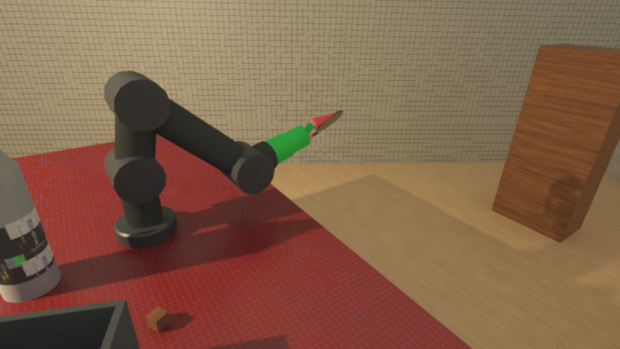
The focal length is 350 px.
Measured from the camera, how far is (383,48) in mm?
2710

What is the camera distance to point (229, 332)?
0.561m

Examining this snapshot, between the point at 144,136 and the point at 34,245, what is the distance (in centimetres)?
26.0

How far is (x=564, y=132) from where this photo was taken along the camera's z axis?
1970 mm

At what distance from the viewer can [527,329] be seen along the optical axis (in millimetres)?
1550

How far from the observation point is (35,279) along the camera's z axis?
60.7 centimetres

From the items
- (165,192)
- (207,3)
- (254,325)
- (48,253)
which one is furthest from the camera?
(207,3)

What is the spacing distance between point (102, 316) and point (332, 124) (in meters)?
2.616

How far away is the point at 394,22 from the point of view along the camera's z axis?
2630mm

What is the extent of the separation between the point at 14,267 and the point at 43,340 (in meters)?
0.203

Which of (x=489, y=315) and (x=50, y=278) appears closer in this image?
(x=50, y=278)

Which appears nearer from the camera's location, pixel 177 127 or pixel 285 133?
pixel 177 127

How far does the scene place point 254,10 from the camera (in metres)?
2.535

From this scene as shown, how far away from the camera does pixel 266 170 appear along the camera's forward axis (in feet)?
2.669

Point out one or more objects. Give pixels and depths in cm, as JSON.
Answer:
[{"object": "coaster", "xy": [329, 121], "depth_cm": 100.6}, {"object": "cube", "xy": [158, 319], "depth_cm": 55.2}]

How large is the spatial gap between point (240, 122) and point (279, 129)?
0.326 metres

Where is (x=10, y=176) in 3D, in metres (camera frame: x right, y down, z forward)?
(-0.467, 0.004, 0.543)

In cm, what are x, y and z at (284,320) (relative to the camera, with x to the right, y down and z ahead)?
(-4.4, 24.6, 58.4)
